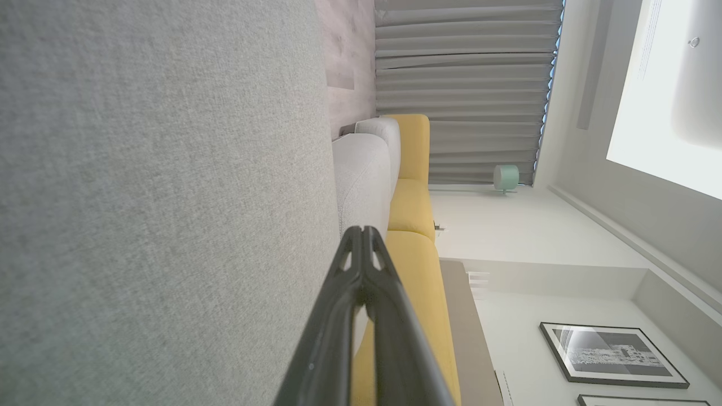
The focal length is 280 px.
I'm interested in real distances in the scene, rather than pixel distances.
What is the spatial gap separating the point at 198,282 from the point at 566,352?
2011 mm

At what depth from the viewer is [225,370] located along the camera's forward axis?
165 mm

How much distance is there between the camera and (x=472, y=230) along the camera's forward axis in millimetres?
2447

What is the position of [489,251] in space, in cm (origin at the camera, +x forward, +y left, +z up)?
(210.4, -98.6, -28.0)

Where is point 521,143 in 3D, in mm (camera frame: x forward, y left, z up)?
(3434, -2027, 903)

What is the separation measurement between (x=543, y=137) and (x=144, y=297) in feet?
13.34

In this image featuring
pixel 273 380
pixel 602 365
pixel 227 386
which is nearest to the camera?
pixel 227 386

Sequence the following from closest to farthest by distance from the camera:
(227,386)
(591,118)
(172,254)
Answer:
(172,254) < (227,386) < (591,118)

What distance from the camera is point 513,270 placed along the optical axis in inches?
77.73

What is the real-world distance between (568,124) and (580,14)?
3.769 feet

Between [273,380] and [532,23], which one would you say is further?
[532,23]

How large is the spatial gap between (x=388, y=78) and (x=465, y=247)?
2.33 meters

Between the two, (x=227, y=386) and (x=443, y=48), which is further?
(x=443, y=48)

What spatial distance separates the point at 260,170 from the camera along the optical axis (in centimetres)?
19.5

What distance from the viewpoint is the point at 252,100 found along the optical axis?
0.19 meters

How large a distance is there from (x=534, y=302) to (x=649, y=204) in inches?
49.91

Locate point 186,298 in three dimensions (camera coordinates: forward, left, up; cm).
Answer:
(13.6, 8.8, -4.2)

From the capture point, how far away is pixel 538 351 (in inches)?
60.99

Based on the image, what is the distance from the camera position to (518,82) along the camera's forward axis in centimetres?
317.1

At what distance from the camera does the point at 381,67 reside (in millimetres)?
3334

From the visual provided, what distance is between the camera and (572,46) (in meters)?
2.90

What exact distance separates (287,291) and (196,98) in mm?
163

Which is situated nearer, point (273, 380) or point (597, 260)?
point (273, 380)
